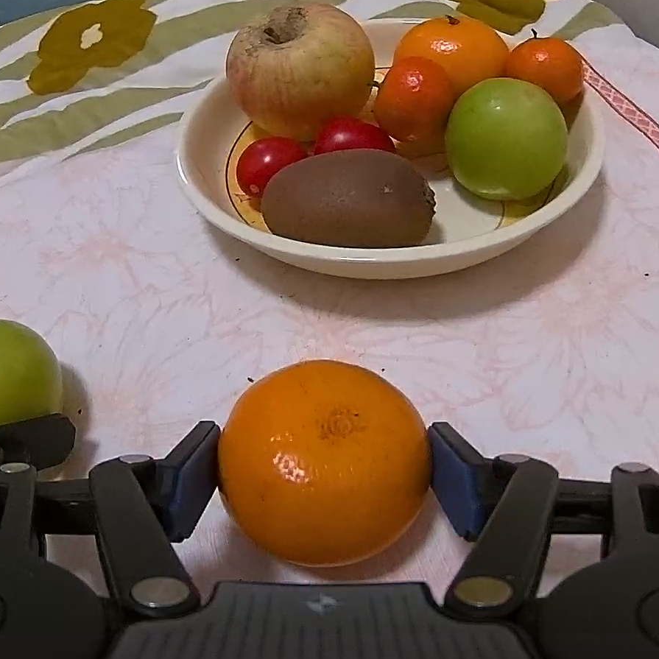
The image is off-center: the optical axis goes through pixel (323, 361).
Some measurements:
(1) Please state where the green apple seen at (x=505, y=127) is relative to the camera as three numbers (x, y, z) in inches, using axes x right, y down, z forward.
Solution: 2.9, -2.8, 7.8
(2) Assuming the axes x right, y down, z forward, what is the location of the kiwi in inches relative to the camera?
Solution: 0.5, -1.5, 7.6
